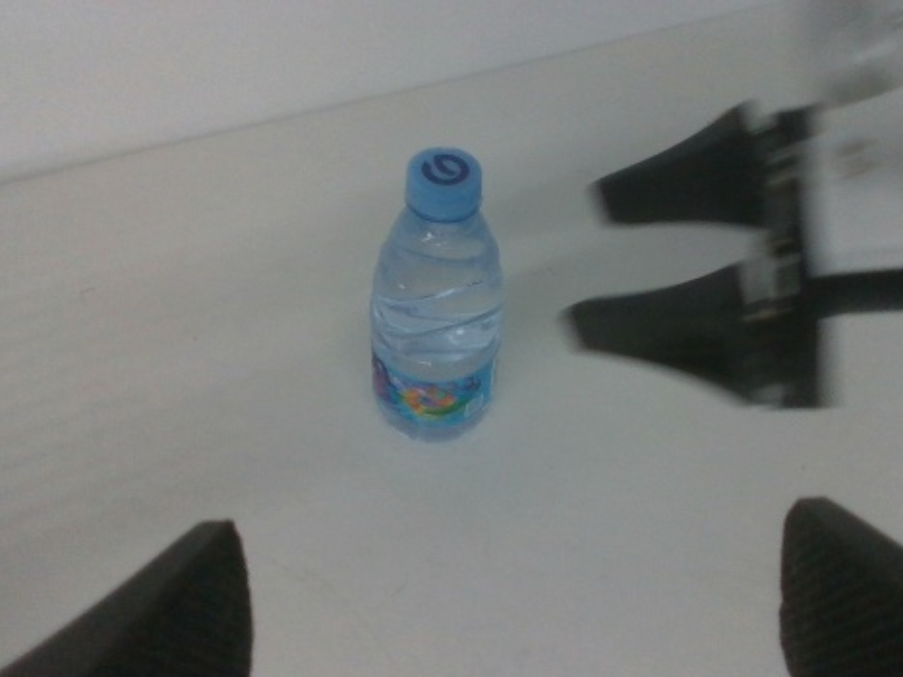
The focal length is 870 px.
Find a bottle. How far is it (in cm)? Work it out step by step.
Pixel: (437, 293)
Opposite edges: (372, 294), (501, 294)
Apparent size = 501 - 372 = 129 px
Real size ≈ 5.9 cm
Distance from the camera = focal length × real size / apparent size = 870 × 5.9 / 129 = 39.8 cm
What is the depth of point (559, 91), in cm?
71.6
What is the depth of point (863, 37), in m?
0.239
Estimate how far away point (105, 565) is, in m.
0.414
